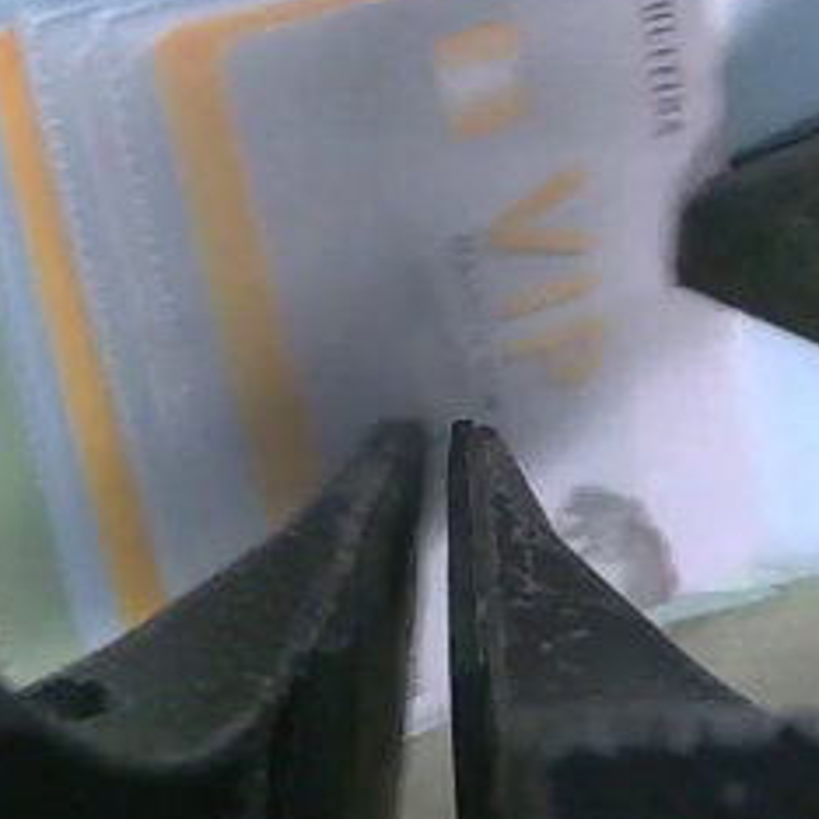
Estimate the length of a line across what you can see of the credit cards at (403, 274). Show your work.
Physical size ≈ 7.6 cm
Edges: (3, 334), (668, 236)
Size in pixels = sqrt((668 - 3)^2 + (334 - 236)^2) = 672 px
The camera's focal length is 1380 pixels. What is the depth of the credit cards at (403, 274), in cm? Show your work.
Depth = focal length * physical size / size in pixels = 1380 * 7.6 / 672 = 15.6 cm
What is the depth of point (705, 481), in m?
0.180
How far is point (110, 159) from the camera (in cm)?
14.2
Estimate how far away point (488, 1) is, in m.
0.150
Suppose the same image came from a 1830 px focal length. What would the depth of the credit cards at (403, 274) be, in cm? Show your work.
Depth = focal length * physical size / size in pixels = 1830 * 7.6 / 672 = 20.7 cm
